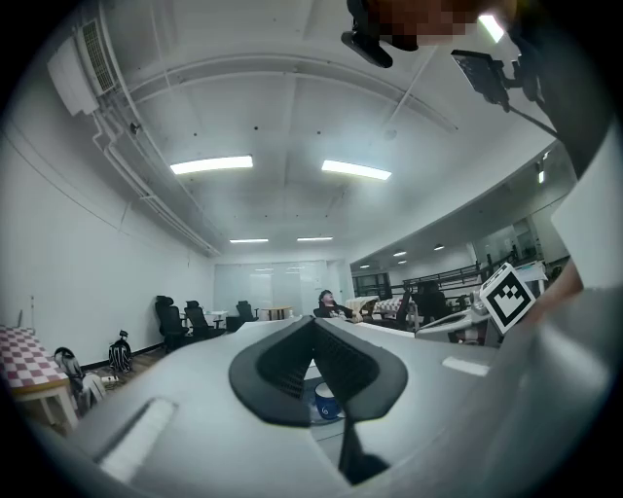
The spot at pixel 305,221 sits 5.9 m from the camera.
The range from the camera to the spot at pixel 268,309 is 4.6 m.
From the viewpoint of this photo, the spot at pixel 417,251 is 7.1 m away.
From the viewpoint of this photo, the spot at pixel 341,267 is 6.6 m away.
Along the camera's viewing axis, the spot at pixel 288,169 is 3.2 m out.
The distance between the lens and the spot at pixel 285,227 is 6.1 m.
From the lens, the spot at pixel 315,129 is about 2.2 m away.
